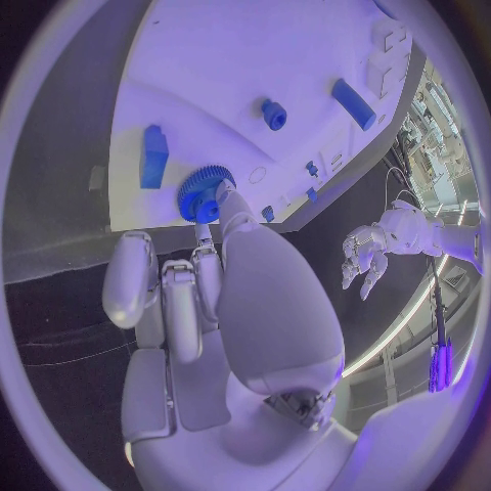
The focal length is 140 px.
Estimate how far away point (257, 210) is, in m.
0.24
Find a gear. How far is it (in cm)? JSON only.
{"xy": [205, 193], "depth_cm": 11.8}
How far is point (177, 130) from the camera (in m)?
0.07
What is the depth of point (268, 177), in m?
0.17
